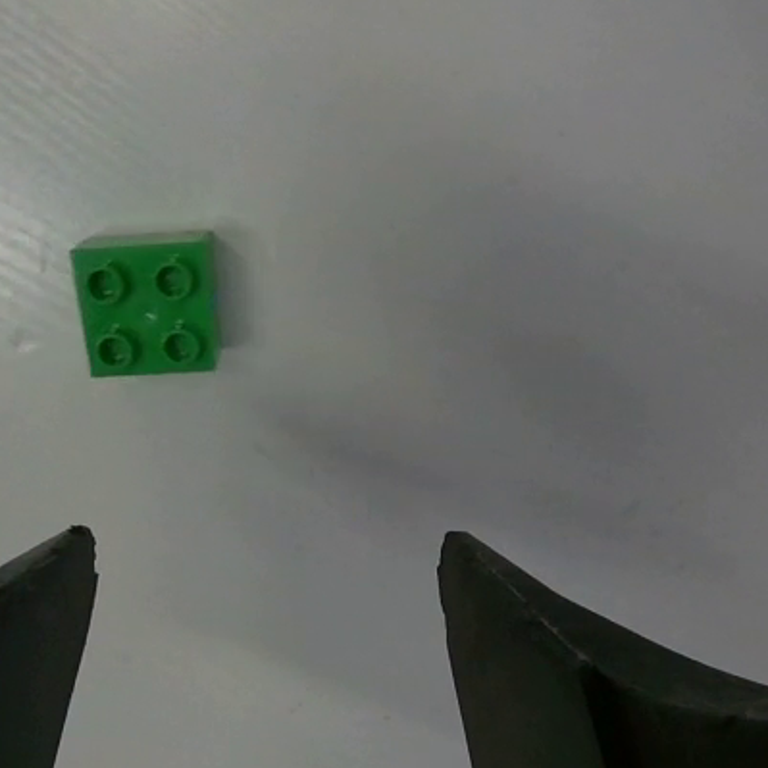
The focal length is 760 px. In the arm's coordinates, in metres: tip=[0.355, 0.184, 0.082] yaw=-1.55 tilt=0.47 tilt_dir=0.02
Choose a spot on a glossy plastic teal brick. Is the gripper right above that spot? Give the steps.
Glossy plastic teal brick: at (145, 287)
Going straight down, the gripper lands at: (274, 422)
Error right in the image ~ -0.030 m
Error up in the image ~ 0.042 m
Image right, in the arm's axes = (cos(yaw), sin(yaw)) = (cos(-1.55), sin(-1.55)) = (0.021, -1.000)
Image up, in the arm's axes = (-sin(yaw), cos(yaw)) = (1.000, 0.021)
Move = error right * image right + error up * image up = -0.030 * (0.021, -1.000) + 0.042 * (1.000, 0.021) = (0.041, 0.031) m
Target = tip + move = (0.355, 0.184) + (0.041, 0.031) = (0.396, 0.215) m
Distance to move = sqrt(0.041**2 + 0.031**2) = 0.051 m
Lined up (within 0.02 m)? 0.051 >= 0.02, so no
